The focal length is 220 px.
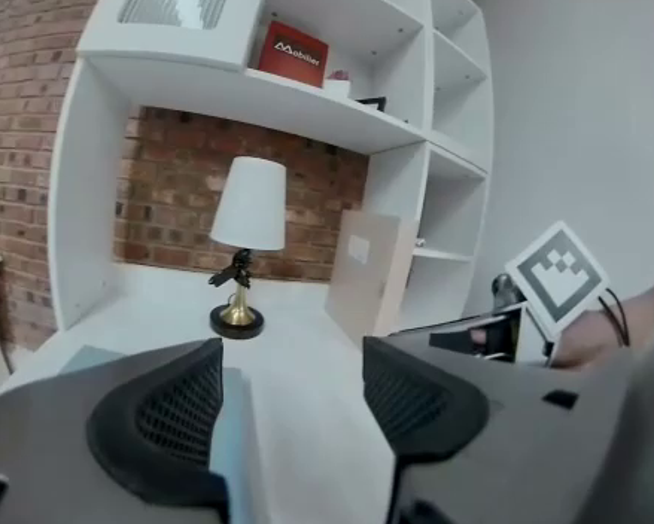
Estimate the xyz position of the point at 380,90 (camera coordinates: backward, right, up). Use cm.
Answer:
(-56.1, 17.9, 50.8)

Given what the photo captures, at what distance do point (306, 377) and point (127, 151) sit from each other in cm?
73.5

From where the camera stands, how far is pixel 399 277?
1.610ft

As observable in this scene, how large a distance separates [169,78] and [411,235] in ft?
1.908

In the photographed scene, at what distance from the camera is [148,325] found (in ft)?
1.302

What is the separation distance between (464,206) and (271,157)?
0.614m

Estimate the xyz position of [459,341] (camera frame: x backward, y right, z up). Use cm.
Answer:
(-16.9, 10.5, -6.5)

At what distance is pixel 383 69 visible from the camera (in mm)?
539

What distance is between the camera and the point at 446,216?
713 mm

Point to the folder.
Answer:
(233, 460)

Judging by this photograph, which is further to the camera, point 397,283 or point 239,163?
point 397,283

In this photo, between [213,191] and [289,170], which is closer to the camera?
[213,191]

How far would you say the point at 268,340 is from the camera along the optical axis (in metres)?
0.493

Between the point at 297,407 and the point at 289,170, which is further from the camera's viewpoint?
the point at 289,170

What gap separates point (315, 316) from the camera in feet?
2.180

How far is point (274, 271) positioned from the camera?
0.716 m

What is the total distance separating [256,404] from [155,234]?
21.15 inches

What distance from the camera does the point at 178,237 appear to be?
1.862 ft
